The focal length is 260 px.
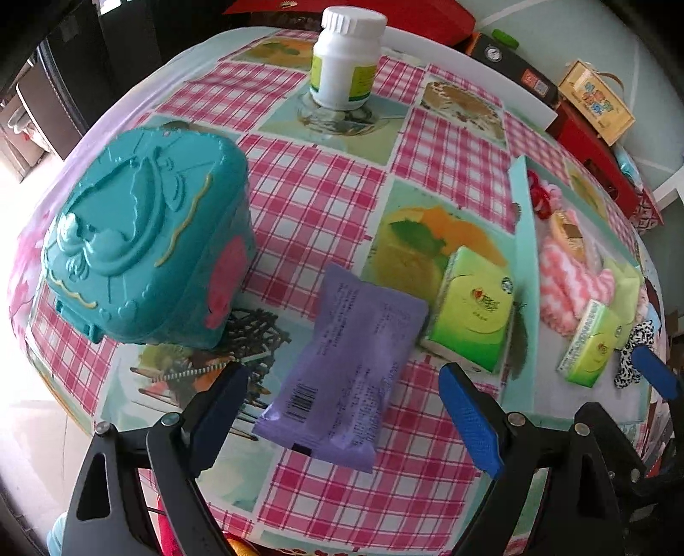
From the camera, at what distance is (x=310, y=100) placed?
0.670ft

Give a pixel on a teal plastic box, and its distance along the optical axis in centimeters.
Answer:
[141, 248], 5.7 centimeters

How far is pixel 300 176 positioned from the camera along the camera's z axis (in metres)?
0.17

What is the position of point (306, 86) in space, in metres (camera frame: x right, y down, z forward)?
(-0.036, -0.219, 0.211)

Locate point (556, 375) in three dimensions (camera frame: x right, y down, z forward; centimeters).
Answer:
(17.2, 6.5, 14.9)

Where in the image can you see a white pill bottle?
(346,60)

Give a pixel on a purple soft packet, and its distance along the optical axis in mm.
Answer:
[348,372], 123 mm

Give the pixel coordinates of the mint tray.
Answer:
[523,239]

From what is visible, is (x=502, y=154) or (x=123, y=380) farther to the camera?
(x=502, y=154)

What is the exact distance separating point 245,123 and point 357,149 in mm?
102

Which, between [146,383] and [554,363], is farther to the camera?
[554,363]

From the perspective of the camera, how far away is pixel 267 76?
209 millimetres

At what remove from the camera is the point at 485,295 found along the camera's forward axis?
0.446 ft

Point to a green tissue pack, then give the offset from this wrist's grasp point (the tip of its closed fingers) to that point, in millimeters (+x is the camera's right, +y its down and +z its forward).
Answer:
(472, 310), offset (73, -26, 2)

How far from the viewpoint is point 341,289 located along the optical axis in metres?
0.14

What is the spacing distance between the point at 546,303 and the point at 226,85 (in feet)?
1.18

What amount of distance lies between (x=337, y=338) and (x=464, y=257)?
88 millimetres

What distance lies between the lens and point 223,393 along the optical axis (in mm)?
84

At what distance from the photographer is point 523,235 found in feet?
0.54

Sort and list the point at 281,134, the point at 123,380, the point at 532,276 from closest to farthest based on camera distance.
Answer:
the point at 123,380
the point at 532,276
the point at 281,134

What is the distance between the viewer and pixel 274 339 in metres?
0.14

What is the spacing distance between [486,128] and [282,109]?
0.23 meters
